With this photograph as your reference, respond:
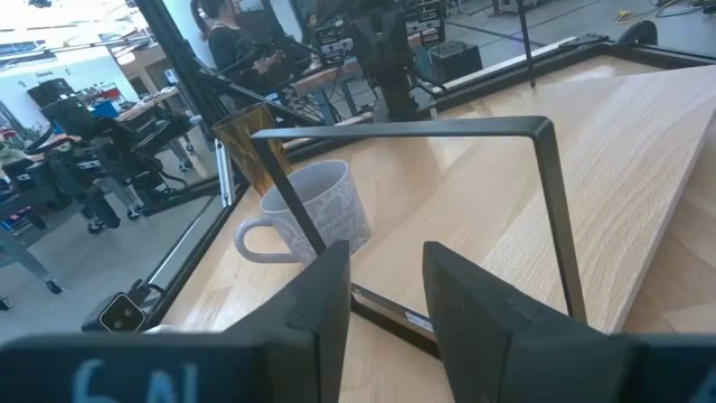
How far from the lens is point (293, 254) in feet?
1.344

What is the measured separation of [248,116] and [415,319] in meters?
0.492

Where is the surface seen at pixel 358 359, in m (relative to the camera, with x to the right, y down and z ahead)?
(0.000, 0.124, 0.288)

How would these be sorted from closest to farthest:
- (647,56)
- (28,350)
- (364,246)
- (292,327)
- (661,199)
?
1. (28,350)
2. (292,327)
3. (661,199)
4. (364,246)
5. (647,56)

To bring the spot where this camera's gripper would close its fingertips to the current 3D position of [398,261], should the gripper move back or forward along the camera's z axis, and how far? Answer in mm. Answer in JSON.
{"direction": "forward", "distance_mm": 192}

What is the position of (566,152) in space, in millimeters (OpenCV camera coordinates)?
(196, -48, 341)

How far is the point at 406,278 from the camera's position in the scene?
28.0 cm

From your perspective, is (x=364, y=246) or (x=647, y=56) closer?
(x=364, y=246)

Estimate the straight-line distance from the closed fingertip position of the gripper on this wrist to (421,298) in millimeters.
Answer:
158

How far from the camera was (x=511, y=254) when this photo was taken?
25.4 cm

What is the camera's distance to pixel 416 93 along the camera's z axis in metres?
0.732

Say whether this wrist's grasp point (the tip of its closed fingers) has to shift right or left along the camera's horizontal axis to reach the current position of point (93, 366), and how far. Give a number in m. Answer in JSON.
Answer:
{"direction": "left", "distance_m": 0.036}

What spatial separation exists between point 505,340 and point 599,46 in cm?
77.4

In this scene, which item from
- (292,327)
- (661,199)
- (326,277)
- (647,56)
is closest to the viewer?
(292,327)

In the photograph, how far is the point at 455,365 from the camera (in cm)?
8.3

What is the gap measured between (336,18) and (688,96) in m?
0.432

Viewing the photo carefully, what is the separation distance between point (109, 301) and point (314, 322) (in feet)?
1.491

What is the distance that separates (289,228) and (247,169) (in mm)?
333

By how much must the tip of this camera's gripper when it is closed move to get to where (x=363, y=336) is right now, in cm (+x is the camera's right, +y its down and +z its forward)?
(-0.7, 9.3, 19.7)

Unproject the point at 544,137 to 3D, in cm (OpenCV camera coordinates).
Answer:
(5.5, -2.0, 10.8)

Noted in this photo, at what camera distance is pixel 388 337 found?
0.294 m

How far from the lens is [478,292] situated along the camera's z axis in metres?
0.074

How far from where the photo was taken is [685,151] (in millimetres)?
281

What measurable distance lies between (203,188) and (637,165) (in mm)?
802

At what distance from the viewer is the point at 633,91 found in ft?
1.284

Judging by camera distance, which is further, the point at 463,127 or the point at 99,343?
the point at 463,127
